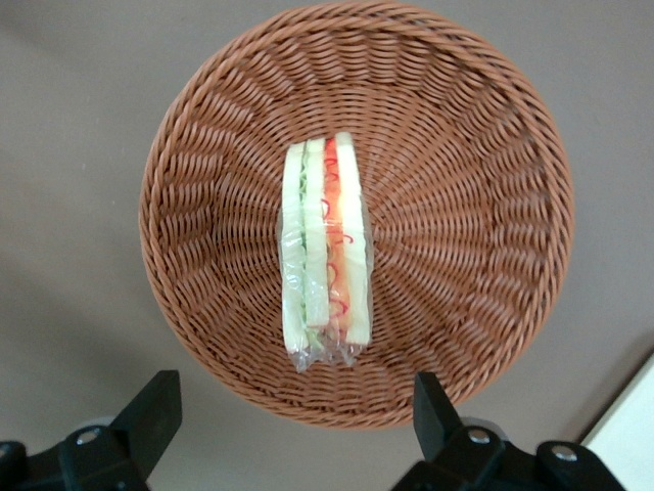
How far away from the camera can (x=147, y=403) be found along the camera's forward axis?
12.2 centimetres

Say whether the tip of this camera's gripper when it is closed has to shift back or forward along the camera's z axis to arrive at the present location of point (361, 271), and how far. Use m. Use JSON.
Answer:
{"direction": "forward", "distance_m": 0.061}

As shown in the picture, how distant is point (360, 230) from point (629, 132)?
23.0 centimetres

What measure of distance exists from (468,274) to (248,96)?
213 mm

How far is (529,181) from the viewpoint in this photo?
27.0 cm

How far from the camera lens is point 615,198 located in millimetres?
308

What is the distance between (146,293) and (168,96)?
0.534 feet

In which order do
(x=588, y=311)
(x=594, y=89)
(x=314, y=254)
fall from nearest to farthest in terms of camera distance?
(x=314, y=254) → (x=594, y=89) → (x=588, y=311)

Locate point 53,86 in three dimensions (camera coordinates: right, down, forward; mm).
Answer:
(-215, -128, 307)

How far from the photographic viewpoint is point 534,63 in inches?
11.41

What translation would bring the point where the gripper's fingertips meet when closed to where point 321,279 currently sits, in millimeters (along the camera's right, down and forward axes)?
(7, -36, 57)

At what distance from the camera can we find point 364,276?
22.4cm

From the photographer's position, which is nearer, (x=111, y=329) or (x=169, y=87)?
(x=169, y=87)

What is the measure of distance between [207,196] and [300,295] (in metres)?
0.134

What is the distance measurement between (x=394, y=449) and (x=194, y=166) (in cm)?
30.1

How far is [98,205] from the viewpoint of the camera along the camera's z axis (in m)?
0.326

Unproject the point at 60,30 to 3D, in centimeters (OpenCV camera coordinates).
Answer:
(-20.3, -16.6, 29.8)

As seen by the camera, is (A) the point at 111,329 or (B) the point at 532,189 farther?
(A) the point at 111,329

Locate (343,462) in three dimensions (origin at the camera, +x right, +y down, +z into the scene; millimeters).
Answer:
(13, 198, 369)

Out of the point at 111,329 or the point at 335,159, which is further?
the point at 111,329

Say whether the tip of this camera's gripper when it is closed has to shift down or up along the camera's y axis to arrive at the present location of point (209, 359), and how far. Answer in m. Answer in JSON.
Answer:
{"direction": "down", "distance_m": 0.028}

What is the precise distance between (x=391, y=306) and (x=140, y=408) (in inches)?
9.07

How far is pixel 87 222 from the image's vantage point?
1.080 feet

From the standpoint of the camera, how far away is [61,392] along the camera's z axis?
0.365 metres

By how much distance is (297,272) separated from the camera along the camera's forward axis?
22.6cm

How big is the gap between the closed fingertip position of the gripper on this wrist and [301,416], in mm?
155

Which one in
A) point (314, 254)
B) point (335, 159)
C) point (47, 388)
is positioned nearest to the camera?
point (314, 254)
